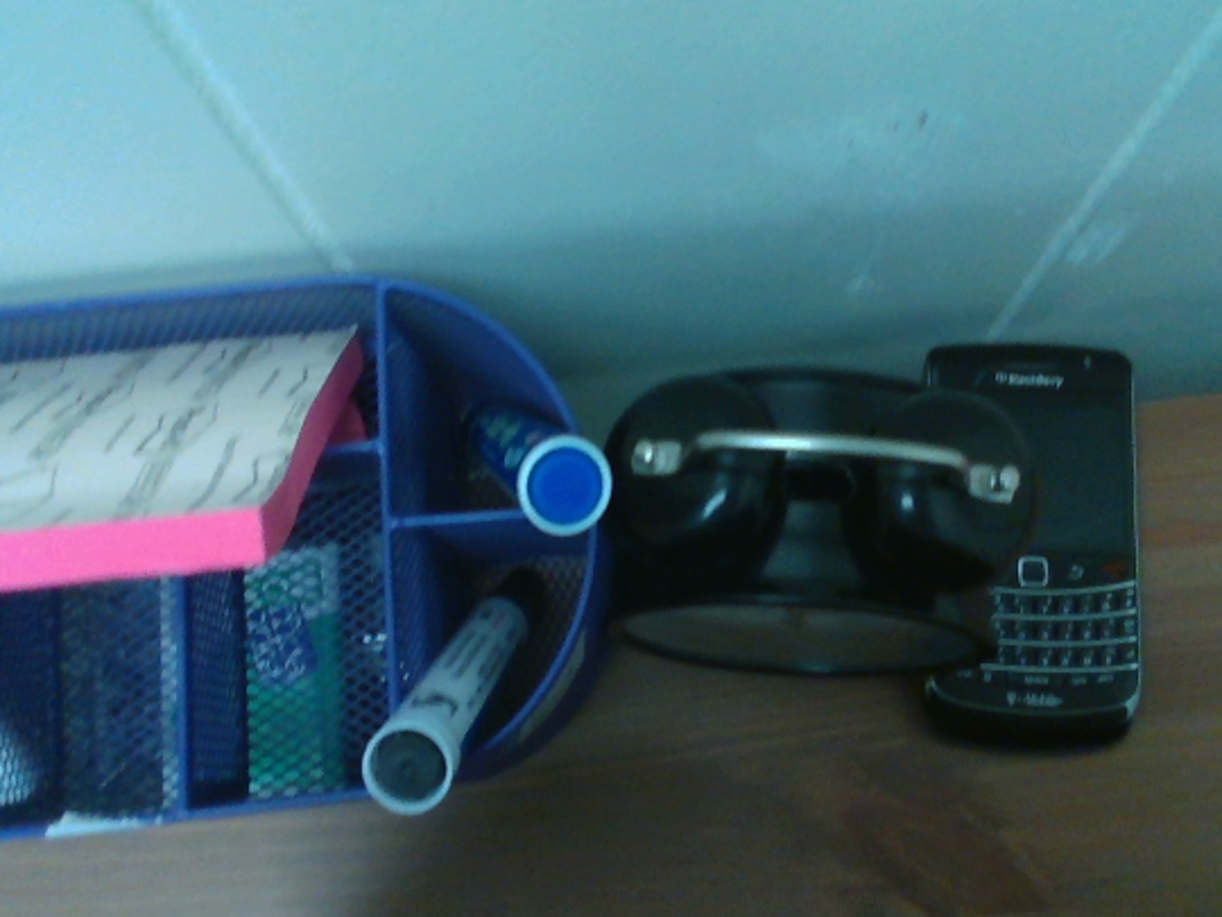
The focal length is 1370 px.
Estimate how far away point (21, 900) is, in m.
0.386
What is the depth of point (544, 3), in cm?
20.8
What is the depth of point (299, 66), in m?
0.218
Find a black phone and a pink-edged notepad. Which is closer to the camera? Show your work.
Black phone: pixel (1064, 673), depth ≈ 35.2 cm
Pink-edged notepad: pixel (148, 463), depth ≈ 26.4 cm
Depths: 26.4 < 35.2
Answer: pink-edged notepad
